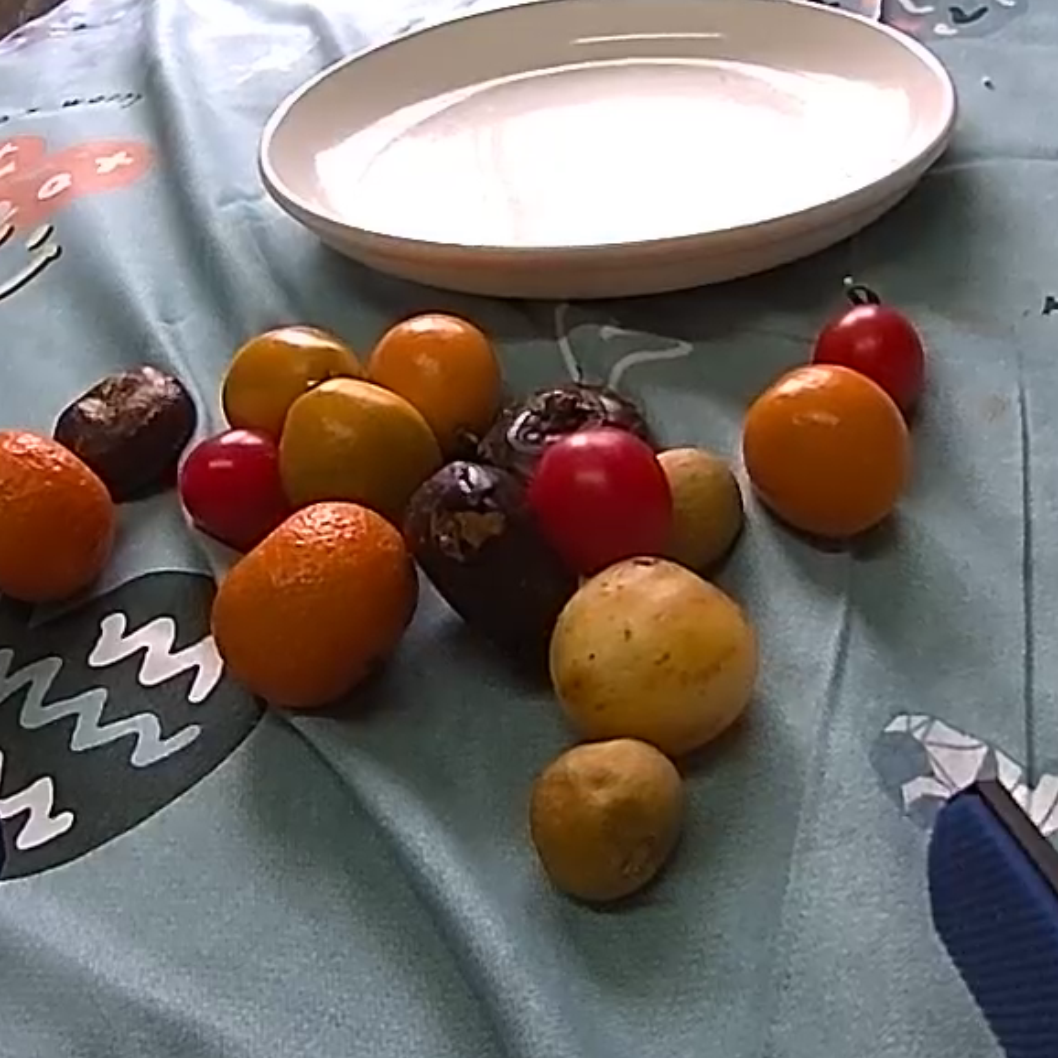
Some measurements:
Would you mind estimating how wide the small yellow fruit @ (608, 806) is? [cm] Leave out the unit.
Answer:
2.6
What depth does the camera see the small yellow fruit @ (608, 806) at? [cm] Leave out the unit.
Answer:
18.3
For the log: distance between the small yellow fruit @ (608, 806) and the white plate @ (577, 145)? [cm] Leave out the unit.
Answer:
30.3
